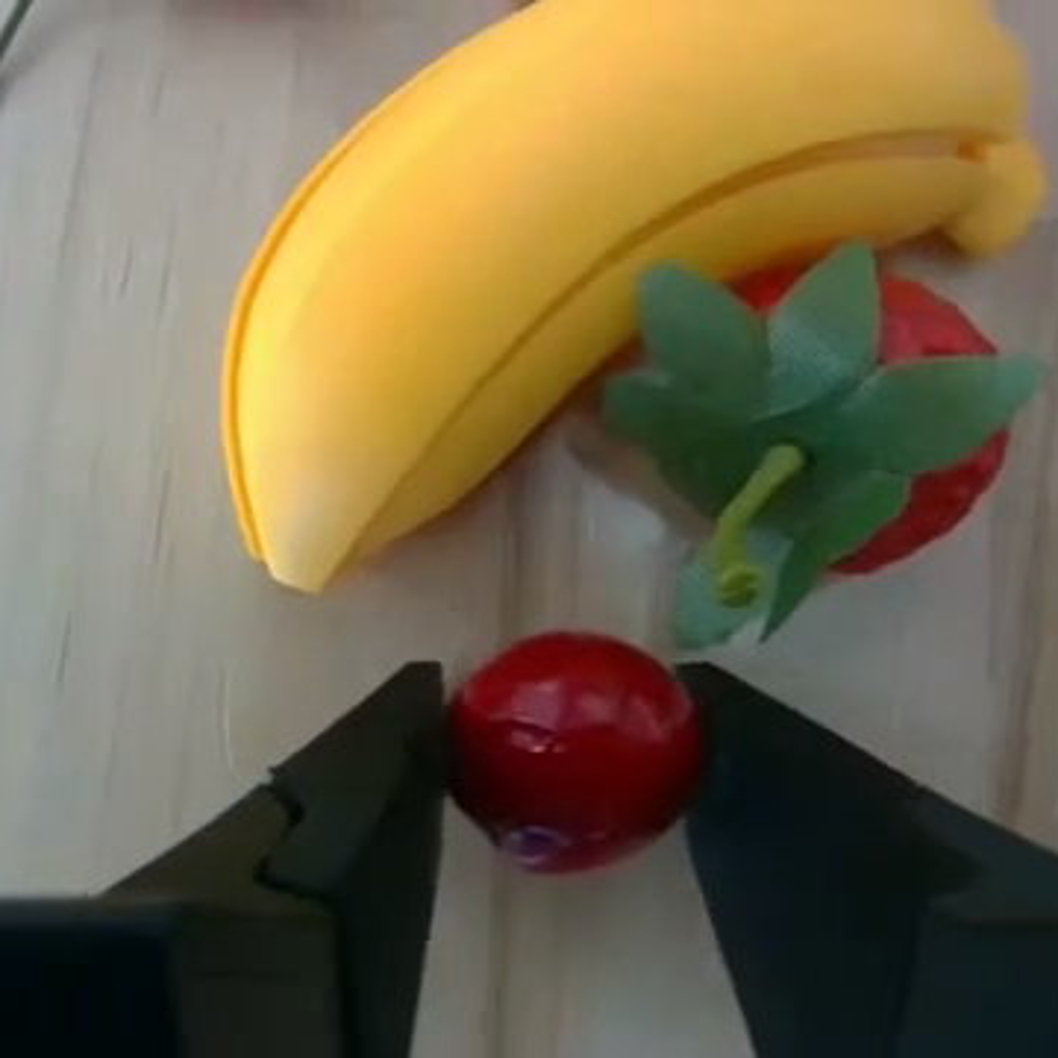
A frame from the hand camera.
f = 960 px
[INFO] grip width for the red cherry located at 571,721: 2.5 centimetres
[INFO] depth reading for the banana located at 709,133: 8.7 centimetres
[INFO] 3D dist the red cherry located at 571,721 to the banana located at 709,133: 5.6 centimetres
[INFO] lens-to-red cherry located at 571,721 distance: 9.0 centimetres
